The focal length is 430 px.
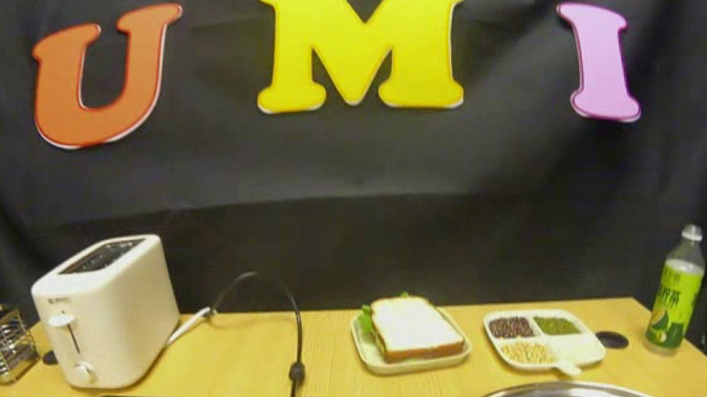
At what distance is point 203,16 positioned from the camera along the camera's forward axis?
2.167ft

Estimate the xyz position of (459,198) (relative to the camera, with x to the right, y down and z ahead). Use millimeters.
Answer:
(179, -4, 707)

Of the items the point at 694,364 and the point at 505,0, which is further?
the point at 505,0

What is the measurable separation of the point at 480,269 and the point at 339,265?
25.5cm

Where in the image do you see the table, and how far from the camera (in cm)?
(406, 384), 43.3 cm

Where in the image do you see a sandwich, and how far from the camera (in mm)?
(413, 327), 510 mm

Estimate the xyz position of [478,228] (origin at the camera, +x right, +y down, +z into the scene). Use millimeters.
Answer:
(217, 56, 716)

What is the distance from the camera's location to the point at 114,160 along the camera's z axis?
2.195 ft

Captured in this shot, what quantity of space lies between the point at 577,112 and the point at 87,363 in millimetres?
867

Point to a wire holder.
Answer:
[0, 339]

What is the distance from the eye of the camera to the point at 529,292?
0.735 metres

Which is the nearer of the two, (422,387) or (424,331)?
(422,387)

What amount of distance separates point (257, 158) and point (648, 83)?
29.15 inches

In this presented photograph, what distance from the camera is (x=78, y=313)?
1.288 feet

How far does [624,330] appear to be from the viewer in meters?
0.507

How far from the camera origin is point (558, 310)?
0.575 m

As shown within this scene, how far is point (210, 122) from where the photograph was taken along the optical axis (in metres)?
0.681

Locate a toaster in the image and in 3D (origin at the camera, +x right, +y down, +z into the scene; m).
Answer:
[104, 309], at (-0.289, 0.121, 0.409)

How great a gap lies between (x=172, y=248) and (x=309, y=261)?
246 millimetres

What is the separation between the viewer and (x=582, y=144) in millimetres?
688
